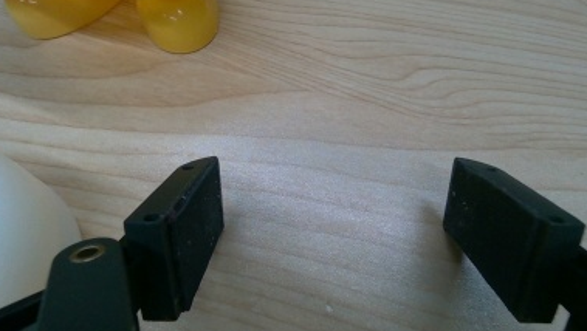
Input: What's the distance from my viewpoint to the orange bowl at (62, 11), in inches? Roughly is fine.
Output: around 6 inches
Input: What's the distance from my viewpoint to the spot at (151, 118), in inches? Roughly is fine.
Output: around 5 inches
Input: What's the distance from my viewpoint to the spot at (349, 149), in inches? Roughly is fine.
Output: around 5 inches
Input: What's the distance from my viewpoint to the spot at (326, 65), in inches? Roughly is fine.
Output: around 5 inches
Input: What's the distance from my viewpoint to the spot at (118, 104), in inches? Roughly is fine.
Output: around 5 inches
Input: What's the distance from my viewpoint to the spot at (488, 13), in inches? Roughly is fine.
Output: around 6 inches
